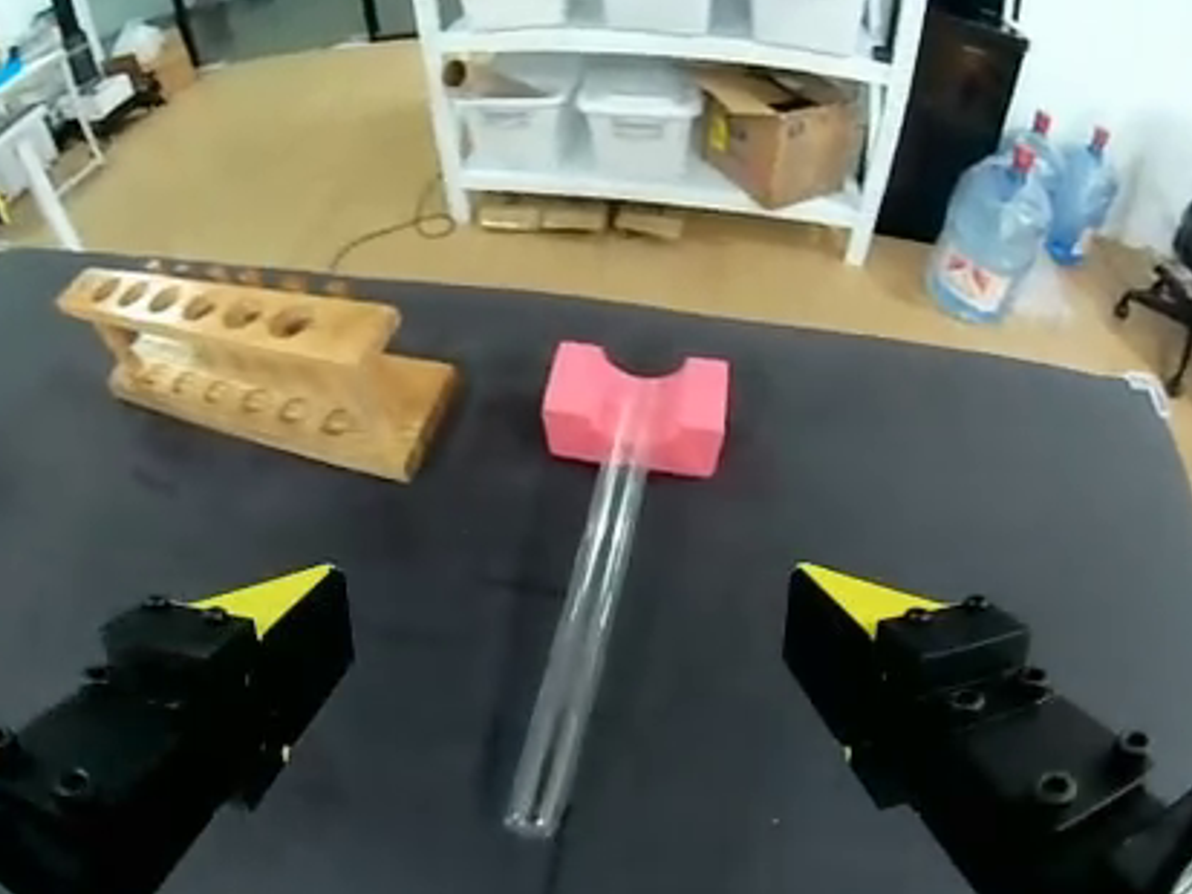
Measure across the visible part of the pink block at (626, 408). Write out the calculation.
Real size ≈ 8.0 cm
Opposite edges: (544, 399), (724, 420)
Size in pixels = √((724 - 544)² + (420 - 399)²) = 181 px
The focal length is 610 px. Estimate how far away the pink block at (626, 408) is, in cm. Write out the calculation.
Distance = focal length × real size / size in pixels = 610 × 8.0 / 181 = 27.0 cm
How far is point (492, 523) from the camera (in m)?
0.270
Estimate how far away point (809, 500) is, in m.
0.273
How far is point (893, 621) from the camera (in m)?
0.076
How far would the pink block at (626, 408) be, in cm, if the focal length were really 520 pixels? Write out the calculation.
Distance = focal length × real size / size in pixels = 520 × 8.0 / 181 = 23.0 cm
